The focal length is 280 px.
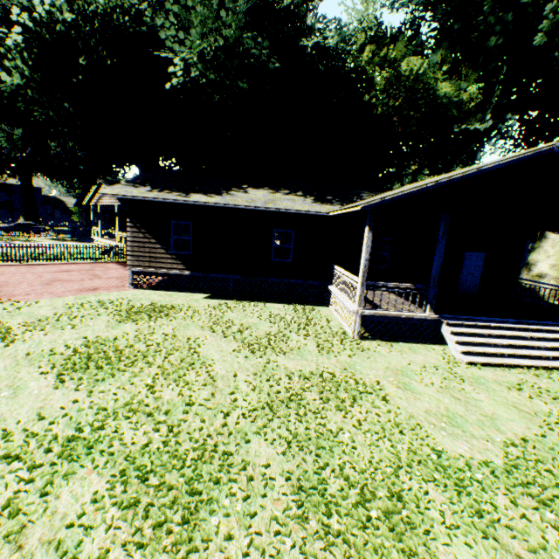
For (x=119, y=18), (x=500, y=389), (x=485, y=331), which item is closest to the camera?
(x=500, y=389)

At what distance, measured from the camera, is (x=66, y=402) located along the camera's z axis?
536 cm

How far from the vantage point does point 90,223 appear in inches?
2350

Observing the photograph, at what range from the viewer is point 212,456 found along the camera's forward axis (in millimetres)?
4328

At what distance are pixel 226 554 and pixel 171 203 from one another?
1315 cm

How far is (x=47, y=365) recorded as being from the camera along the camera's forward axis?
258 inches

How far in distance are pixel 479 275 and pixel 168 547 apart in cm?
1694

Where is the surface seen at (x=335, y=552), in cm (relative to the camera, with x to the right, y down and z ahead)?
(65, 314, 321)

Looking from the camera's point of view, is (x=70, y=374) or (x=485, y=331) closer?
(x=70, y=374)

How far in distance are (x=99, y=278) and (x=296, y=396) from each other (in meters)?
14.6

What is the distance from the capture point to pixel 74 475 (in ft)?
12.7

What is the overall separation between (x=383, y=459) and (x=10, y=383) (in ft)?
24.4

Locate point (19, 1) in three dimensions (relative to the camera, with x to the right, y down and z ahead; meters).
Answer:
(-10.55, -11.29, 11.34)

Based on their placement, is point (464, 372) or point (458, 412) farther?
point (464, 372)

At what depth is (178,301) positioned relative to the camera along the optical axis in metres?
12.6

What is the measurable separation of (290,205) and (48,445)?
1122 centimetres

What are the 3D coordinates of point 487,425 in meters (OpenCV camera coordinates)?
(4.24, 2.98, 5.69)

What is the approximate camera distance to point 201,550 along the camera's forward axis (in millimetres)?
3059

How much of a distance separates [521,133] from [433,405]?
38.3m

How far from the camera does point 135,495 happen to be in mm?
3674

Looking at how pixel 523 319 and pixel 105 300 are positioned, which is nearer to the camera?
pixel 523 319

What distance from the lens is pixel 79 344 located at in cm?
774

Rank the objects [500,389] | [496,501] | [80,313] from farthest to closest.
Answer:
[80,313] > [500,389] > [496,501]
